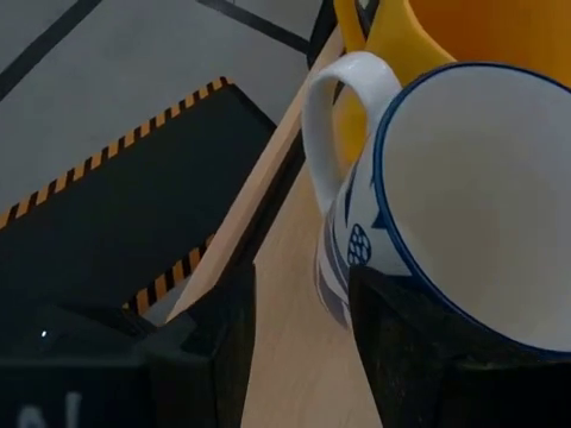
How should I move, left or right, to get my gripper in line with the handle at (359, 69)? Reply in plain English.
From what I can see, right.
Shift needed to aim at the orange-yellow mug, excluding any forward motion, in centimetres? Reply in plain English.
I'd say 10.8 centimetres to the right and 7.3 centimetres up.
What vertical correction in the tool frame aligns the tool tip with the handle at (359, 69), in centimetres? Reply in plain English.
About 5.8 centimetres up.
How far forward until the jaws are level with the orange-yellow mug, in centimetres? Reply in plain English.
Roughly 8.5 centimetres ahead of the tips.
